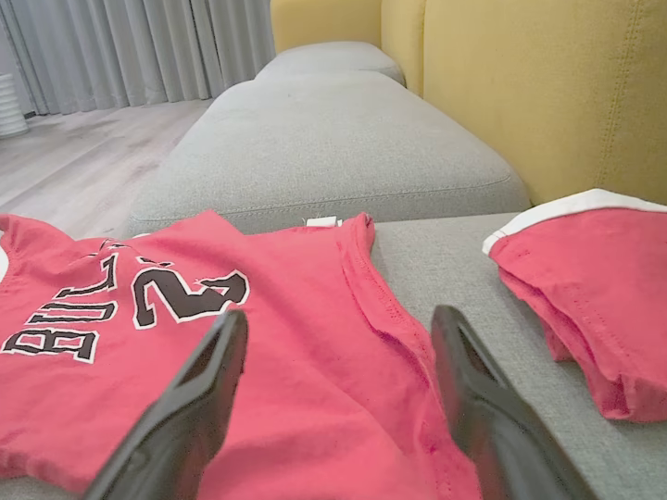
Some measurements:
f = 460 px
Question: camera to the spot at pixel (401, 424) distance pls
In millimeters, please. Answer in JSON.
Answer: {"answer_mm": 190}

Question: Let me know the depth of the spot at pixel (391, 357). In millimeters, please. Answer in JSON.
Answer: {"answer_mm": 217}

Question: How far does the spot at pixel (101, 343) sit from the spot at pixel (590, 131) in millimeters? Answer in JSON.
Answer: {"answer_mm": 542}

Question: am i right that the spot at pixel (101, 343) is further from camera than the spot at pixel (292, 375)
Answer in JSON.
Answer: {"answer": true}

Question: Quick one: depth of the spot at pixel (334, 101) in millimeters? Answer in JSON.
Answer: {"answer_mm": 985}

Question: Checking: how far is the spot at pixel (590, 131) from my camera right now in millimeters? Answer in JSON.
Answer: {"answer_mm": 532}

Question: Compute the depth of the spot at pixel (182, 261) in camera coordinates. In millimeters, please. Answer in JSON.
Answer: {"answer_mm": 354}

